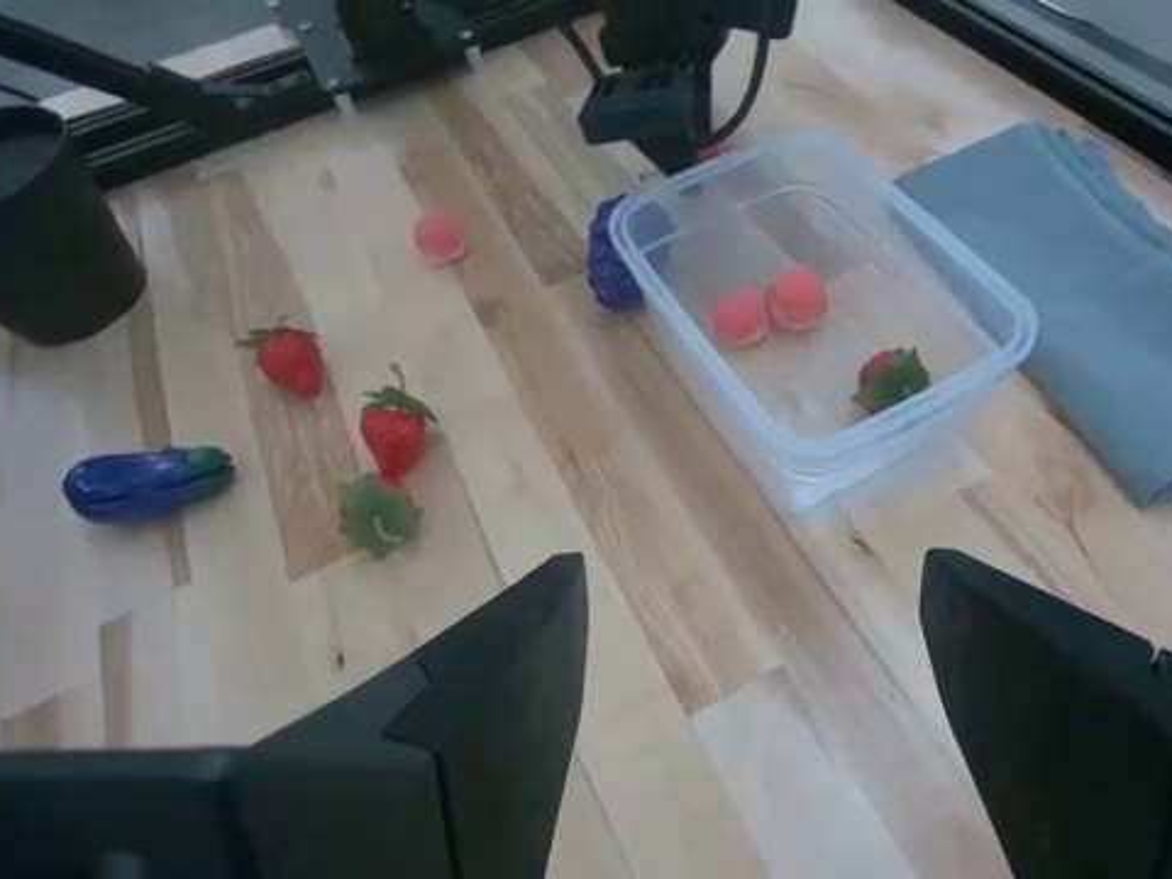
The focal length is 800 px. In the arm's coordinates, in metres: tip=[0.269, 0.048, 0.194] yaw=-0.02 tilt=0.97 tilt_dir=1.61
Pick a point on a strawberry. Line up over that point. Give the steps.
Strawberry: at (887, 377)
Spot straight below the gripper: (769, 838)
Error right in the image ≈ 0.065 m
Error up in the image ≈ 0.187 m
Image right, in the arm's axes = (cos(yaw), sin(yaw)) = (cos(-0.02), sin(-0.02)) = (1.000, -0.020)
Image up, in the arm's axes = (-sin(yaw), cos(yaw)) = (0.020, 1.000)
Move = error right · image right + error up · image up = 0.065 · (1.000, -0.020) + 0.187 · (0.020, 1.000) = (0.069, 0.186) m
New position = tip + move = (0.269, 0.048) + (0.069, 0.186) = (0.338, 0.234) m
Distance to move = √(0.069² + 0.186²) = 0.198 m
Already lined up (within 0.02 m)? 0.198 ≥ 0.02, so no
